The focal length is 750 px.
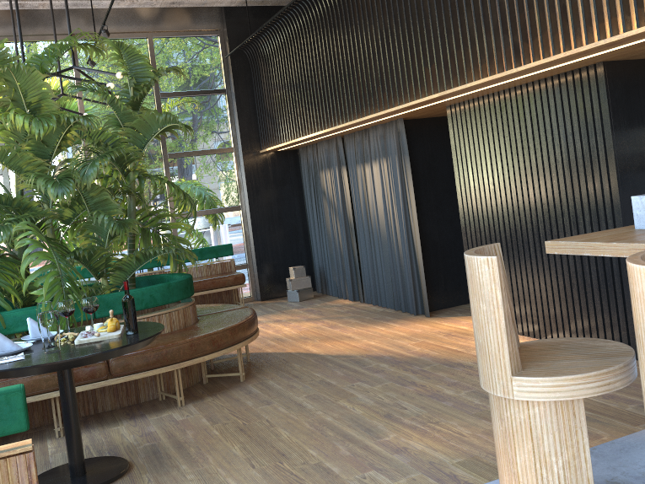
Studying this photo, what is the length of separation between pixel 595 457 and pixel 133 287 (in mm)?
4437

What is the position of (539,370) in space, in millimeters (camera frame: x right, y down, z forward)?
(728, 431, 2509)

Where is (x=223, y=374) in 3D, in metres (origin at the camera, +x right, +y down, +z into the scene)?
(-0.77, 1.04, 6.04)

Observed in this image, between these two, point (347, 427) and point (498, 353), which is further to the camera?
point (347, 427)

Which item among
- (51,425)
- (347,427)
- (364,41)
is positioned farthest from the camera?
(364,41)

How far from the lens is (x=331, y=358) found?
6.34 m

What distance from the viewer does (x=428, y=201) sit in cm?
782

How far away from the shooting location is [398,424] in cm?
442

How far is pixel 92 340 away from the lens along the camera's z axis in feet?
13.6

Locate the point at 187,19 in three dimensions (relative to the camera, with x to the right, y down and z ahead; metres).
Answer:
(-1.83, -3.01, 10.07)

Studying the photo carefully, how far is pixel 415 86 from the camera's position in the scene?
20.4 ft

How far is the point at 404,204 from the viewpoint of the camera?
7.65 meters

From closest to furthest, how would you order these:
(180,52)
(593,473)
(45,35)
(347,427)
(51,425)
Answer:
(593,473) → (347,427) → (51,425) → (45,35) → (180,52)

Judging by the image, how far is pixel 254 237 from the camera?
10341 mm

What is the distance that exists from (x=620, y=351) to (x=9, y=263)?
4733 millimetres

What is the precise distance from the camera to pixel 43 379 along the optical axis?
16.6 feet

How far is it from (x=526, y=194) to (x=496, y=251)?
3136mm

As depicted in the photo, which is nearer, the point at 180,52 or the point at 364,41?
the point at 364,41

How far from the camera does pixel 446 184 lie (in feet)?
25.9

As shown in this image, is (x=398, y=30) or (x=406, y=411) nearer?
(x=406, y=411)

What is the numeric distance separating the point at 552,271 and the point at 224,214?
5.70 metres

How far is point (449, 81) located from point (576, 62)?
3.95ft

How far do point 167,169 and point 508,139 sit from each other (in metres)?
5.46
